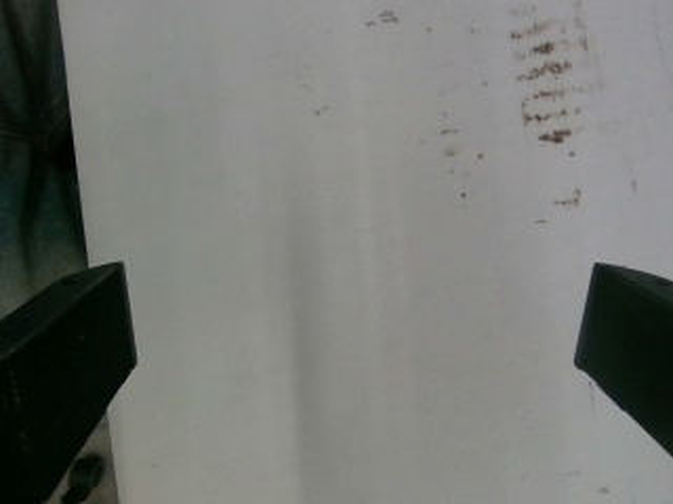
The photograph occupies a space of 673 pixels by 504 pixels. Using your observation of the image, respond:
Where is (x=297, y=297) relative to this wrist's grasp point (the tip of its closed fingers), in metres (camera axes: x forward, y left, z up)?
(0.109, 0.021, -0.016)

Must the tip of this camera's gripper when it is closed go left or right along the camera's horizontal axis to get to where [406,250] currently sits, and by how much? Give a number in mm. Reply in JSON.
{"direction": "right", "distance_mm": 32}

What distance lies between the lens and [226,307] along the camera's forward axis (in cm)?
21.9

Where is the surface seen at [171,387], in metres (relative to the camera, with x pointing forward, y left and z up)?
(0.216, 0.079, -0.065)

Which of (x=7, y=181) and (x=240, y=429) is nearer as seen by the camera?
(x=240, y=429)

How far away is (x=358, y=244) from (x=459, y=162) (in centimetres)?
6.5

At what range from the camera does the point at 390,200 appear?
22.7 centimetres

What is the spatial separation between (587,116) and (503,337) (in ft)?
0.391

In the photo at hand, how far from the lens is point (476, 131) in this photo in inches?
9.11

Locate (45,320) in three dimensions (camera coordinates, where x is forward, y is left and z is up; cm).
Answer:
(6.7, 4.4, -1.0)

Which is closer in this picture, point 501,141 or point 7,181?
point 501,141

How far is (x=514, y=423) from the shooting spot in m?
0.229

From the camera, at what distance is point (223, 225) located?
220 millimetres

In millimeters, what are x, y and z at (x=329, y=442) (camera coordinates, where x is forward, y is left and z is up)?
(221, 4, -92)

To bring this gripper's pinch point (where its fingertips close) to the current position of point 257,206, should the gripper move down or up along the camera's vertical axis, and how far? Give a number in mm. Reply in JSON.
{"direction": "up", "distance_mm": 28}

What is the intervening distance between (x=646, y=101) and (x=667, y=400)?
21.4 centimetres

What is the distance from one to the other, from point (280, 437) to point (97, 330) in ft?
0.525

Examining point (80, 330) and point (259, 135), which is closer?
point (80, 330)

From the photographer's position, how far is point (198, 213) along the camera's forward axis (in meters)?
0.219

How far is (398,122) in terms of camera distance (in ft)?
0.749

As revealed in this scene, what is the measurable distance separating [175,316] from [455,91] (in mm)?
177

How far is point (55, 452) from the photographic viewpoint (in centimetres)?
6.8

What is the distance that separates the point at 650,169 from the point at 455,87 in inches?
4.23

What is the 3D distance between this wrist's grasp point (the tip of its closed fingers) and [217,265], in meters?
0.122

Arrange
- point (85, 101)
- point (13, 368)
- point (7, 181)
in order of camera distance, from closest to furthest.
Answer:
1. point (13, 368)
2. point (85, 101)
3. point (7, 181)

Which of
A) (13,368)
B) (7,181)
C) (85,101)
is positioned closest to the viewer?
(13,368)

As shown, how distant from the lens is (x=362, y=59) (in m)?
0.227
